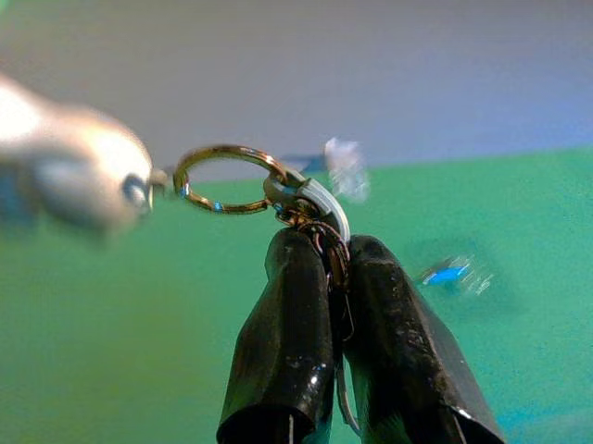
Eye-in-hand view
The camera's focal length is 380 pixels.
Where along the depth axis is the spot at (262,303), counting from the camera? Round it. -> ~0.07 m
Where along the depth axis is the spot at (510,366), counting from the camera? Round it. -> ~0.19 m
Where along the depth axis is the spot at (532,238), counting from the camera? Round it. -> ~0.23 m
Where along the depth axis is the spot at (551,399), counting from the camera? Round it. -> ~0.18 m
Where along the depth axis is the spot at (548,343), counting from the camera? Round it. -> ~0.19 m
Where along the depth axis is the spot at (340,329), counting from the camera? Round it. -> ~0.07 m
